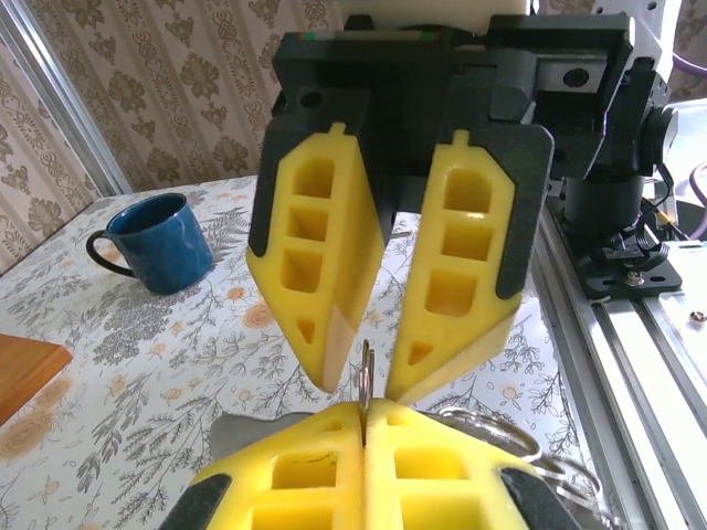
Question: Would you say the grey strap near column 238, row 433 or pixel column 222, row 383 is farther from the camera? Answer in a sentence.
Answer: It's pixel column 222, row 383.

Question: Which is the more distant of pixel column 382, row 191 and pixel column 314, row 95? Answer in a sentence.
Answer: Pixel column 382, row 191 is the farther one.

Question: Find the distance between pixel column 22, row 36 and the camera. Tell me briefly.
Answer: Estimated at 66.3 centimetres.

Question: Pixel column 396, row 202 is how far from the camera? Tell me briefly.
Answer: Estimated at 16.0 centimetres.

